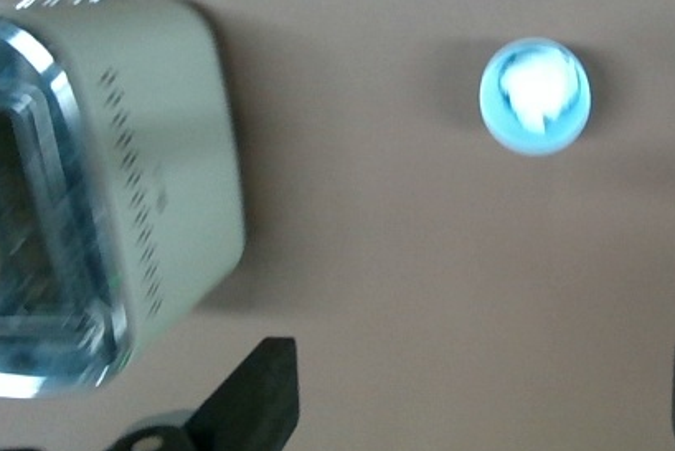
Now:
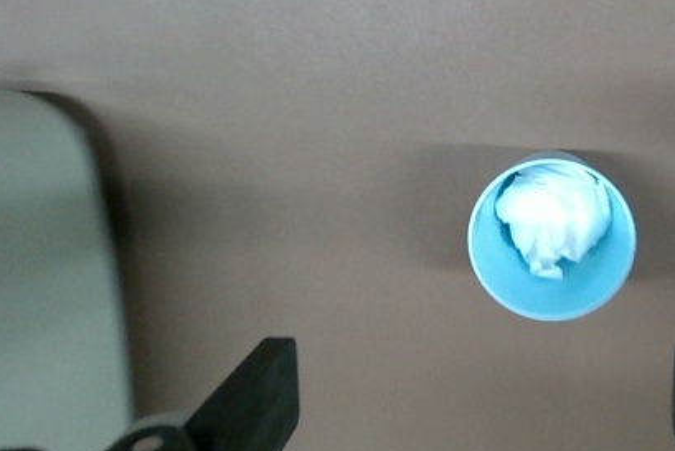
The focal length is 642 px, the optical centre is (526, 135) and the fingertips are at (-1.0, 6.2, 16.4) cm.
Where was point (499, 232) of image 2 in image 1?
[502, 100]
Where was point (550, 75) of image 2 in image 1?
out of view
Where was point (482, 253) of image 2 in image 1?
[490, 113]
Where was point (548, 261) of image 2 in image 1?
[534, 120]
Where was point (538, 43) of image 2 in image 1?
out of view
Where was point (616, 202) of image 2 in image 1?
[579, 75]
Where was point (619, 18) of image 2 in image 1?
out of view
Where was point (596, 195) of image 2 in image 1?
[567, 72]
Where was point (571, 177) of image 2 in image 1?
[550, 59]
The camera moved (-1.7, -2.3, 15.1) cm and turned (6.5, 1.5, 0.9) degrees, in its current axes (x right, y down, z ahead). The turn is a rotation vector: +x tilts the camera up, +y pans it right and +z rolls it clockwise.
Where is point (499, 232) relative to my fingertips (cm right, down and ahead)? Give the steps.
Same point in image 1: (502, 100)
Lens distortion: small
Without the rotation = (502, 100) rotated by (-6.5, -1.5, -0.9) degrees = (485, 173)
Disparity in y = 173 - 232 = -59 px
Pixels from centre = 173 - 135 = 38 px
Depth = (focal length × move down - pixels from centre × move ahead) / disparity = (642 × (-2.3) - 38 × 15.1) / (-59) = (-1476.6 - 573.8) / (-59) = -2050.4 / (-59) = 34.8 cm
Right of the camera = (x - centre x) × depth / focal length = (499 - 526) × 34.8 / 642 = -1.5 cm
Down from the camera = (y - centre y) × depth / focal length = (232 - 135) × 34.8 / 642 = 5.3 cm
From the fingertips = (right, down, depth) - fingertips = (-1.5, 5.3, 34.8) - (-1.0, 6.2, 16.4) = (-0.5, -0.9, 18.4) cm
Would closing now pinch that exact spot? no
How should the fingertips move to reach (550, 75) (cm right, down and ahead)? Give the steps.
Same point in image 1: out of view, so can't triangulate
Estimated depth ≈ 36.3 cm
Right of the camera = (x - centre x) × depth / focal length = (550 - 526) × 36.3 / 642 = 1.4 cm
Down from the camera = (y - centre y) × depth / focal length = (75 - 135) × 36.3 / 642 = -3.4 cm
From the fingertips = (right, down, depth) - fingertips = (1.4, -3.4, 36.3) - (-1.0, 6.2, 16.4) = (2.4, -9.6, 19.9) cm
Would closing now pinch that exact spot? no
